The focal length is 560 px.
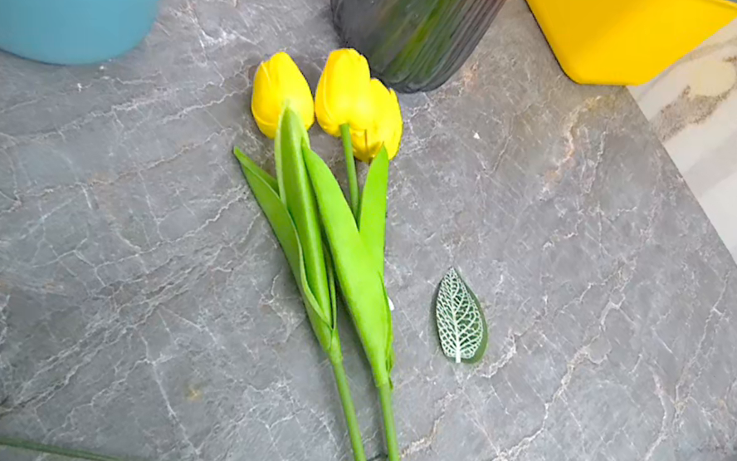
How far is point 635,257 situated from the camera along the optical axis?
0.46m

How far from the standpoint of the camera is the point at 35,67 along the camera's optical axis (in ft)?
0.82

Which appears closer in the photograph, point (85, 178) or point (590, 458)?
point (85, 178)

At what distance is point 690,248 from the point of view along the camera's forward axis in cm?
51.1

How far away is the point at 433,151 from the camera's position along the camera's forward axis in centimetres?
37.6

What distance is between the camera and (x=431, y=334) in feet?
1.02

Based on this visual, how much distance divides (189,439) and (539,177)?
0.31 m

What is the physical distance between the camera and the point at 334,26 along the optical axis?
14.70 inches

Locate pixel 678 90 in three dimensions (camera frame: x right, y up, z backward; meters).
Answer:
(0.350, 0.149, -0.620)

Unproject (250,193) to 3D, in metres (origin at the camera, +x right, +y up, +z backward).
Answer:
(-0.060, 0.018, -0.285)

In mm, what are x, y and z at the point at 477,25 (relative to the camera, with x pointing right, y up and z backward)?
(69, 121, -342)

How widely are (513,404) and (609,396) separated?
0.286 ft

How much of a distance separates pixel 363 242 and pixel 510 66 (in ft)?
0.91

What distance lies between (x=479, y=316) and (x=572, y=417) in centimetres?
8.2

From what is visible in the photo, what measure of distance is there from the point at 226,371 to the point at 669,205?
0.45 meters

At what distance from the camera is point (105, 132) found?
0.844 ft

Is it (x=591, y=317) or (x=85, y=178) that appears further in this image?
(x=591, y=317)

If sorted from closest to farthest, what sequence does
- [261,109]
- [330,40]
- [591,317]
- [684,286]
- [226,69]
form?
[261,109]
[226,69]
[330,40]
[591,317]
[684,286]

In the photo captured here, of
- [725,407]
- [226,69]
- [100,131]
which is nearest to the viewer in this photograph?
[100,131]

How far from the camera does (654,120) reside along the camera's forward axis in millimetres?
645

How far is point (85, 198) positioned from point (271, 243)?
0.283 feet

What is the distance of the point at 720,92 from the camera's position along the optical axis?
1.935ft

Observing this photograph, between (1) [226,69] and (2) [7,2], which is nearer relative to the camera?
(2) [7,2]
